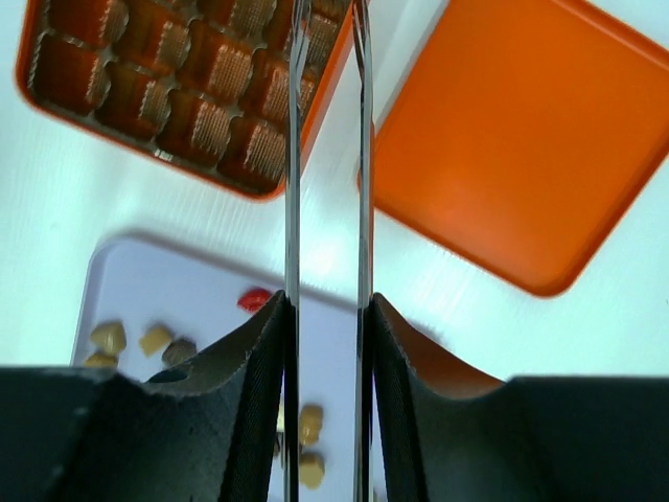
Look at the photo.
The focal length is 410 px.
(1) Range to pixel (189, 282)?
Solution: 33.7 centimeters.
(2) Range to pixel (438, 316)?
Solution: 33.4 centimeters.
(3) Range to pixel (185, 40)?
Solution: 28.5 centimeters.
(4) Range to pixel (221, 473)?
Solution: 6.6 centimeters.
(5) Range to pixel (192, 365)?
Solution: 8.5 centimeters.
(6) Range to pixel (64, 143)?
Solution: 31.8 centimeters.
